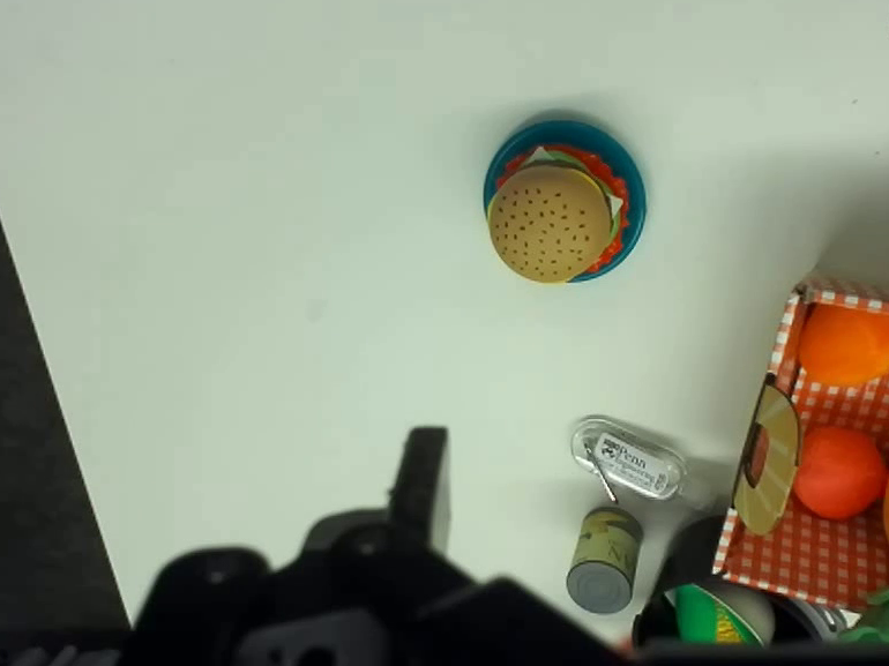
> Where along the depth axis is the box located at (x=822, y=560), counting from the camera?
488 millimeters
> The toy burger located at (x=566, y=191) — depth?
450 millimeters
> How broad is the toy burger located at (x=566, y=191)?
94 millimeters
